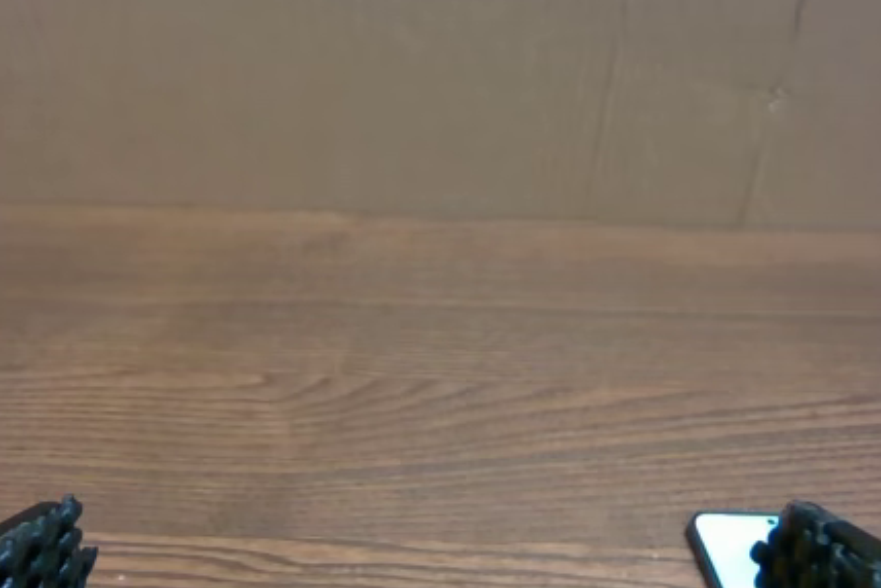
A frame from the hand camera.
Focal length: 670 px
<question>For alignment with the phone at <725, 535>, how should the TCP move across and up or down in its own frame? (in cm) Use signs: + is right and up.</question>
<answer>(14.8, -15.6)</answer>
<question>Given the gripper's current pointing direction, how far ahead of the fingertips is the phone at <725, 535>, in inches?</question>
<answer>6.1</answer>
